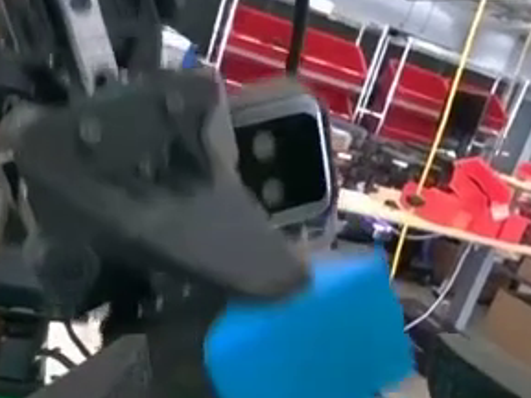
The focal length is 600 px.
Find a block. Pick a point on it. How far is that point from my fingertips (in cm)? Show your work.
Where the fingertips would meet: at (287, 357), depth ≈ 10.9 cm
Block: at (310, 360), depth ≈ 11.2 cm
Forward = object depth - fingertip depth = 11.2 - 10.9 = 0.3 cm
Right of the fingertips ≈ 0.5 cm
Down from the fingertips ≈ 0.1 cm
Straight-line distance = √(forward² + right² + down²) = √(0.3² + 0.5² + 0.1²) = 0.6 cm
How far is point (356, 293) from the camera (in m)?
0.113
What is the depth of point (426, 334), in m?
2.893
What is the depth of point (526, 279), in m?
3.511
